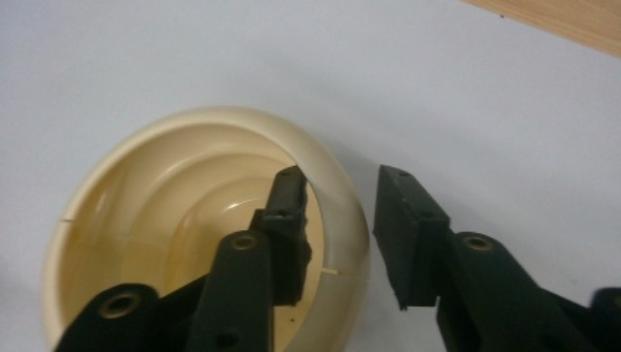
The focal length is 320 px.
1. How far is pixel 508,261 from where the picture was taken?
approximately 6.3 cm
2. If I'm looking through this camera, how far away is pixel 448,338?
approximately 6.5 cm
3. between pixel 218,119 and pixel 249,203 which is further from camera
pixel 249,203
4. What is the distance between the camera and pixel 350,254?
approximately 8.6 cm
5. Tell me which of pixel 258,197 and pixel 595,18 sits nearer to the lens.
pixel 258,197
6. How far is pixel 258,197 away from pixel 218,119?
approximately 7.1 cm
